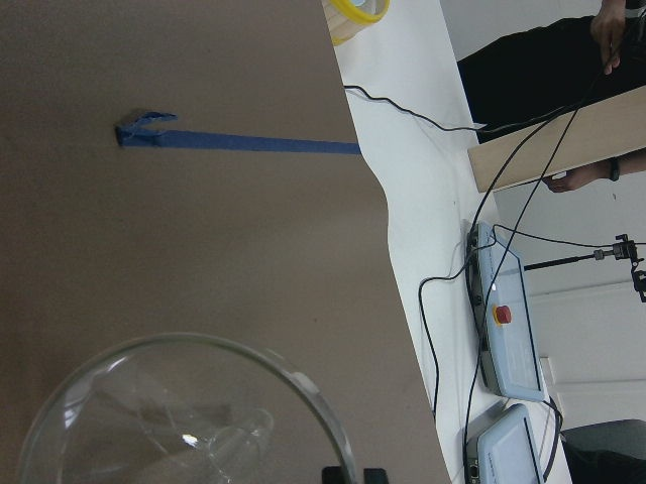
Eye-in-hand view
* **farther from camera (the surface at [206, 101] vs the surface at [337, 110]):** surface at [337, 110]
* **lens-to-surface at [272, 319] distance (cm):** 27.5
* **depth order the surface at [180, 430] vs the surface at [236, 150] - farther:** surface at [236, 150]
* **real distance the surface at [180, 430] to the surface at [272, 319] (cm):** 8.1
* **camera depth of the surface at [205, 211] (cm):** 25.5
